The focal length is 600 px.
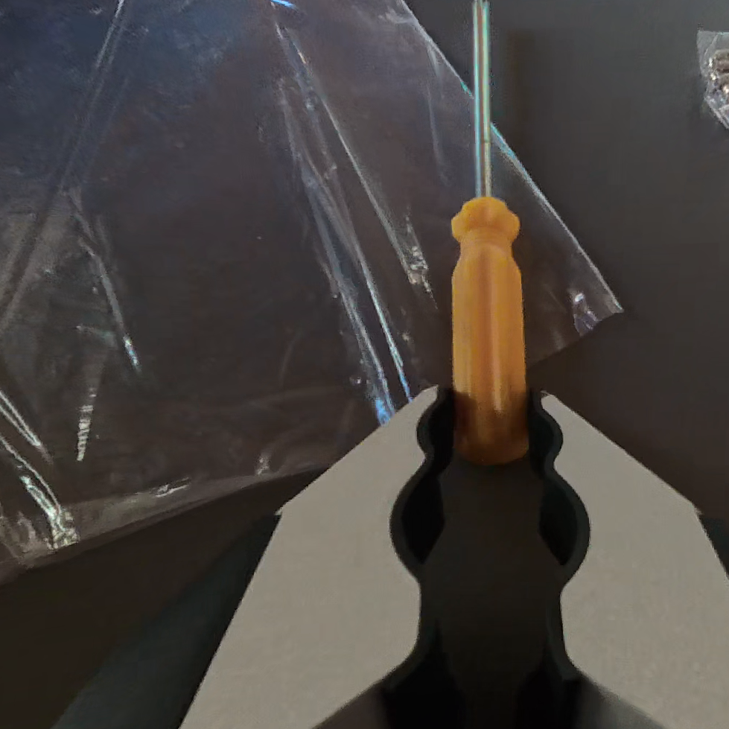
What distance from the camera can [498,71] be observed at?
0.635 ft

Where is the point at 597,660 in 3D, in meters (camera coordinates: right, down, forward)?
(0.027, 0.035, 0.062)

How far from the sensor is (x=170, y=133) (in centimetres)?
20.6

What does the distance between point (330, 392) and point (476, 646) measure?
0.073m

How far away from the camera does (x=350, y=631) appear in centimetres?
7.3

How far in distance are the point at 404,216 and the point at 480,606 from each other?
0.109 meters

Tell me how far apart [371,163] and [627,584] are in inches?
5.80

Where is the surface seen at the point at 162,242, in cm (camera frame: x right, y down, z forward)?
(-5.2, -3.1, 19.0)

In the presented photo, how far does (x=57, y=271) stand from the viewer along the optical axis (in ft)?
0.631

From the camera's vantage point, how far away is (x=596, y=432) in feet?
0.353

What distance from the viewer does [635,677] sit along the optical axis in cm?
5.9

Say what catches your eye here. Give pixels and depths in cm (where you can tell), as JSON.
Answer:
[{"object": "orange-handled screwdriver", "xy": [487, 302], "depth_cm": 14.5}, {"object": "clear plastic bag", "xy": [94, 179]}]

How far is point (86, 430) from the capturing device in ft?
0.559

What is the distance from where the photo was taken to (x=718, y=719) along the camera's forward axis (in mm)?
53
